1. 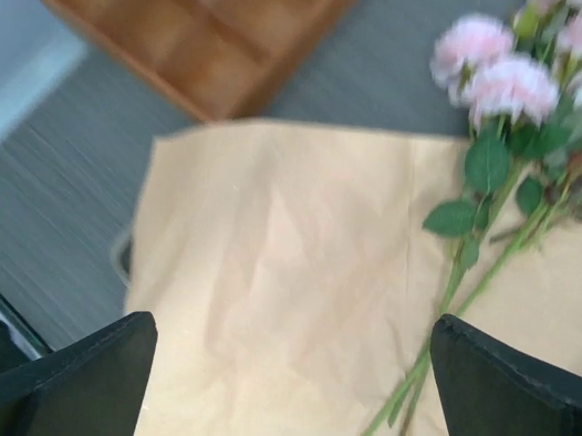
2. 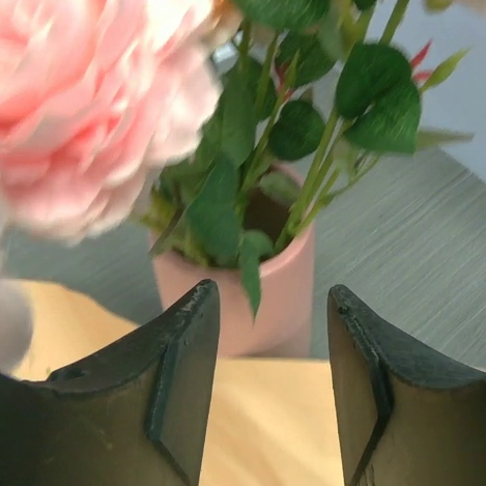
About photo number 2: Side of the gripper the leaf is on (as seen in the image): right
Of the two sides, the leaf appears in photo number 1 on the right.
